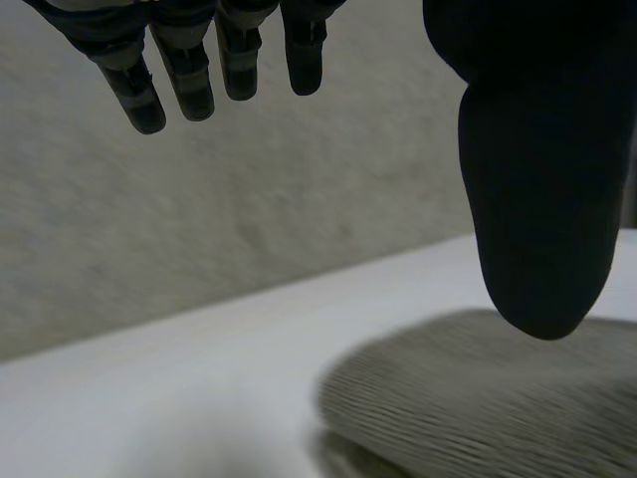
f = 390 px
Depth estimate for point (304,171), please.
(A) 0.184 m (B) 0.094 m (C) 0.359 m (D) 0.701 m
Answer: D
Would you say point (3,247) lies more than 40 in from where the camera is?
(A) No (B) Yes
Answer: A
